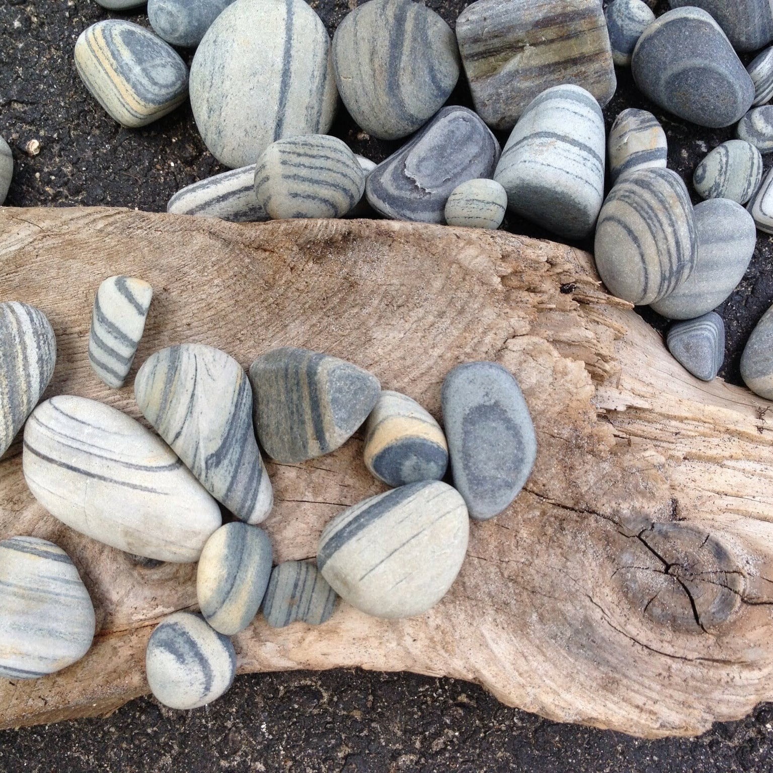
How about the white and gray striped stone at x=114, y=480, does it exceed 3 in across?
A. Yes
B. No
B

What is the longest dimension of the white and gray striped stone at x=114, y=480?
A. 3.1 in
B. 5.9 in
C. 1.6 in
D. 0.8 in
A

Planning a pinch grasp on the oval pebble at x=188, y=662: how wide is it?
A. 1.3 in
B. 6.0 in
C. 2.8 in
A

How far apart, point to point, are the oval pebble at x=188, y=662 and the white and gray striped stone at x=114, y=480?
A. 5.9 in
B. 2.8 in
B

